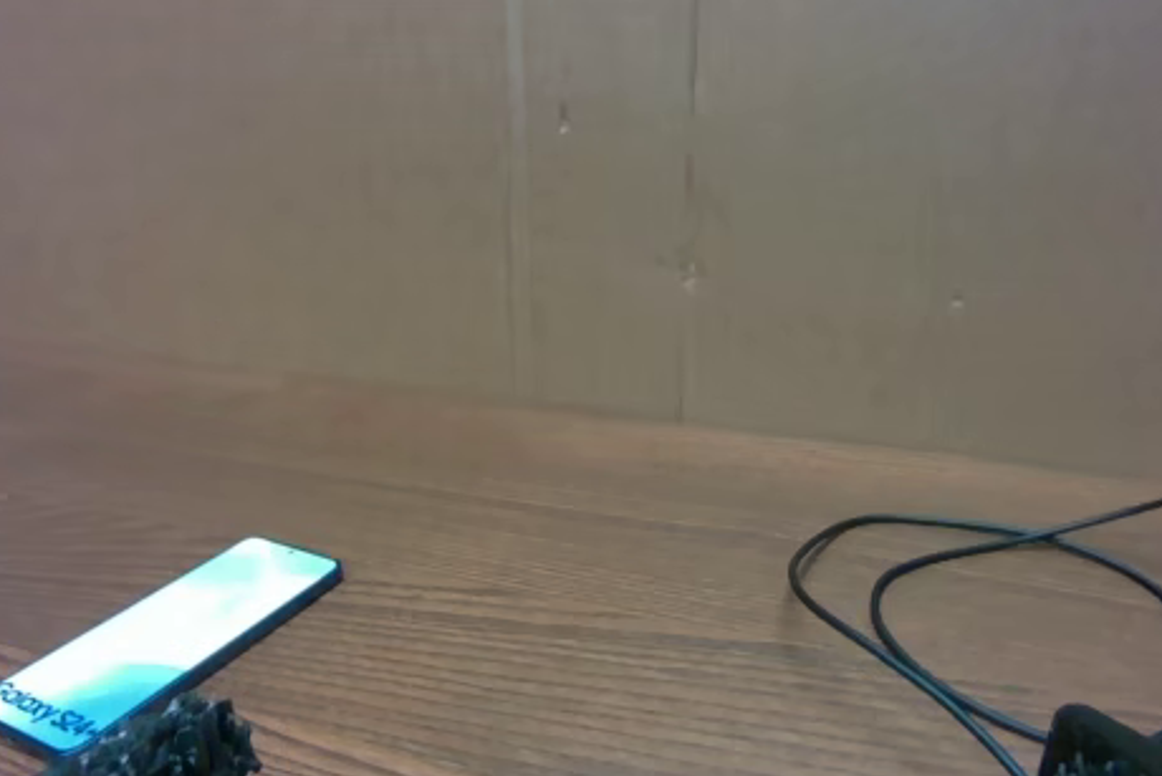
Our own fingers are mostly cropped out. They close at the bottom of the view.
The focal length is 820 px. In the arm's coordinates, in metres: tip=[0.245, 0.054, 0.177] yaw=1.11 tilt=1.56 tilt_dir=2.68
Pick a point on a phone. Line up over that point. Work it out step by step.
Phone: pixel (190, 625)
Going straight down, the gripper lands: below the picture
Gap right in the picture ≈ -0.228 m
Gap up in the picture ≈ 0.257 m
Picture right, in the arm's axes = (cos(yaw), sin(yaw)) = (cos(1.11), sin(1.11)) = (0.445, 0.896)
Picture up, in the arm's axes = (-sin(yaw), cos(yaw)) = (-0.896, 0.445)
Move = gap right * picture right + gap up * picture up = -0.228 * (0.445, 0.896) + 0.257 * (-0.896, 0.445) = (-0.332, -0.090) m
New position = tip + move = (0.245, 0.054) + (-0.332, -0.090) = (-0.087, -0.036) m
Length of the move = sqrt((-0.332)^2 + (-0.090)^2) = 0.344 m
Already lined up (within 0.02 m)? 0.344 >= 0.02, so no
